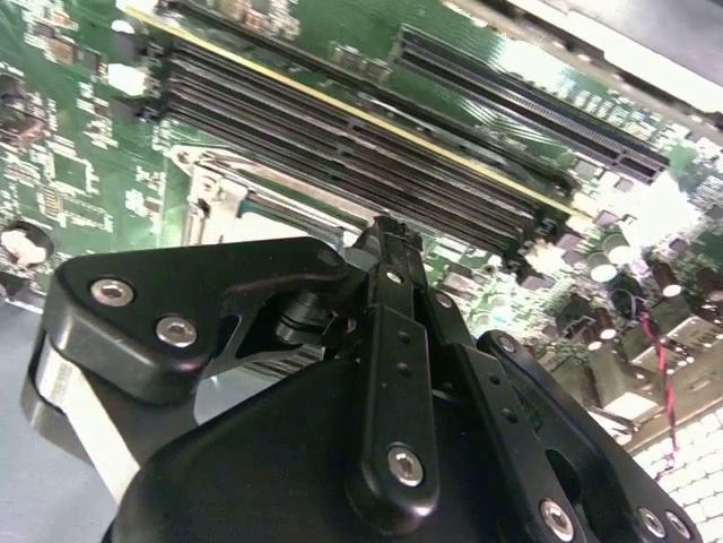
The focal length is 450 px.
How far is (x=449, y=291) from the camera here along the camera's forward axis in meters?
0.182

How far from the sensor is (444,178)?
0.509 ft

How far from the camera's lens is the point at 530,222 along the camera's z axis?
6.18 inches

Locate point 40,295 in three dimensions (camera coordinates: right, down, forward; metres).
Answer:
(-0.169, 0.014, 0.234)

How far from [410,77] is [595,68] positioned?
0.260ft

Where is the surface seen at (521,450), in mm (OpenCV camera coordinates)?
(27, 31, 75)

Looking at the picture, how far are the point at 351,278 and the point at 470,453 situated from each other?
0.174 feet

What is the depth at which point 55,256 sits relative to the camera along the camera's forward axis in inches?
8.40

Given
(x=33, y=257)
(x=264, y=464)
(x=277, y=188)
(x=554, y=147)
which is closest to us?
(x=264, y=464)

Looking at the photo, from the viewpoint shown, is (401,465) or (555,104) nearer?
(401,465)

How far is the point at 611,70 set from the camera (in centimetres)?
6.7

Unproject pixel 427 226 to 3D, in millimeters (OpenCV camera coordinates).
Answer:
(26, -16, 172)

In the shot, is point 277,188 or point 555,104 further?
point 277,188

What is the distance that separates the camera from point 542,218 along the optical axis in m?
0.148

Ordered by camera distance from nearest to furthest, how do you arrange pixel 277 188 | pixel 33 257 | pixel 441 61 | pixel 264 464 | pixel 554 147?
pixel 264 464, pixel 441 61, pixel 554 147, pixel 277 188, pixel 33 257

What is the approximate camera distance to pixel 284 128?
0.152 metres

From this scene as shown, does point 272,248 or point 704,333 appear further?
point 704,333

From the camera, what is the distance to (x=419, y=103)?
143 mm

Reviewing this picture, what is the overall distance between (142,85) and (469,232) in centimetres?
11.9

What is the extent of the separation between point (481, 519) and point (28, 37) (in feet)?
0.627

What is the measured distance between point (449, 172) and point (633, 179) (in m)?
0.061

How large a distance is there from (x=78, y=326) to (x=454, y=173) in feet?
0.399

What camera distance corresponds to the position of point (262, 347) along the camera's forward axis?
0.103 meters
